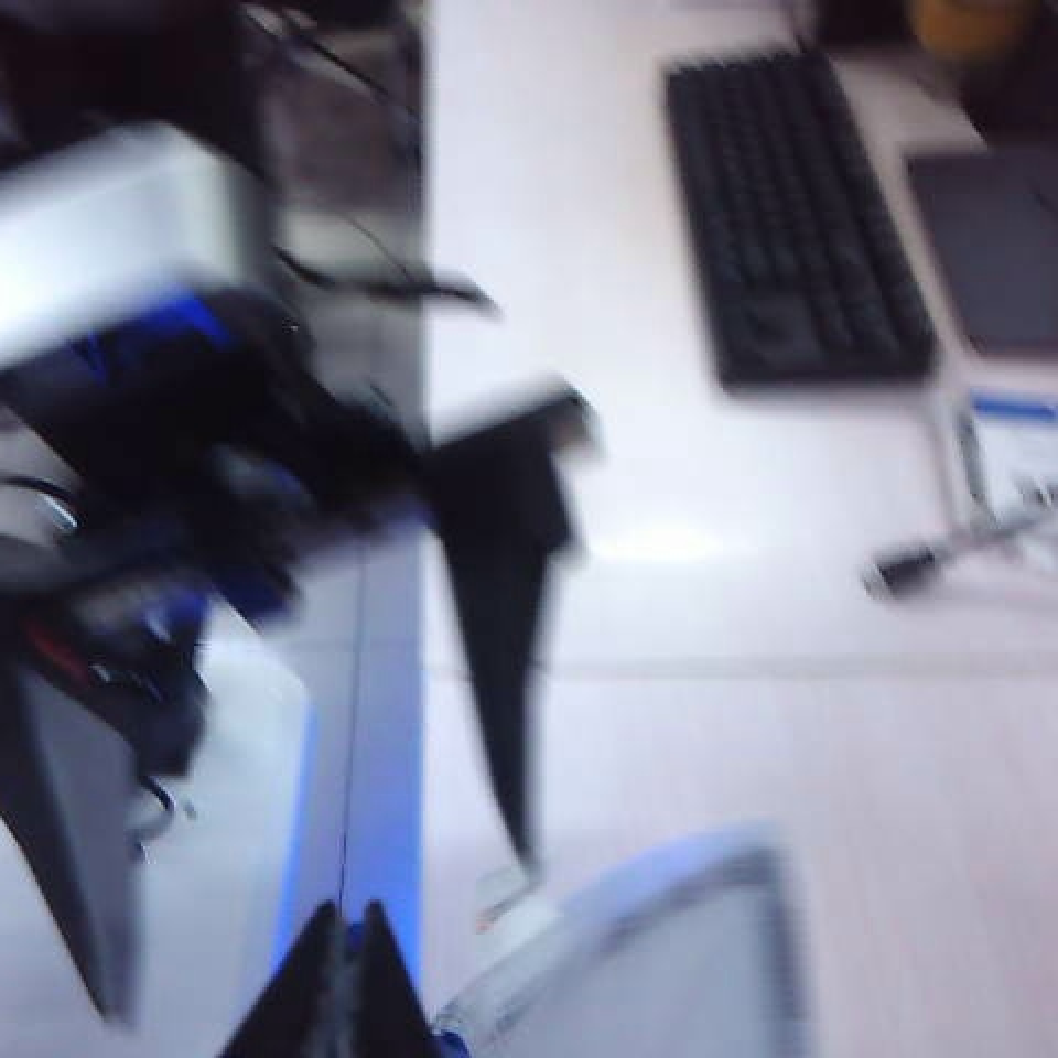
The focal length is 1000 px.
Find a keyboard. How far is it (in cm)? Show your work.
Pixel: (810, 287)
Opposite edges: (694, 241), (885, 205)
Size in the image = √((885 − 694)² + (241 − 205)²) = 194 px
Actual size ≈ 14.2 cm
Depth = focal length × actual size ÷ size in the image = 1000 × 14.2 ÷ 194 = 73.2 cm
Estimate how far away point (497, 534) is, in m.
0.202
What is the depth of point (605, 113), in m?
0.874
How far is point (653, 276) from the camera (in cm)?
74.4
